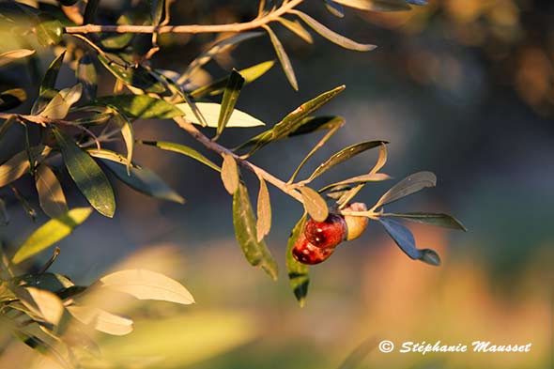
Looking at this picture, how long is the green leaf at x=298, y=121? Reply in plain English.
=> I'd put the green leaf at x=298, y=121 at 5.0 cm.
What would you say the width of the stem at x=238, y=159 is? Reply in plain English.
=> Somewhere near 0.3 cm.
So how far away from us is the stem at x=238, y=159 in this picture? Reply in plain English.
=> 43.1 cm or so.
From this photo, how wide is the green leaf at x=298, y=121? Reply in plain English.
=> The green leaf at x=298, y=121: about 1.0 cm.
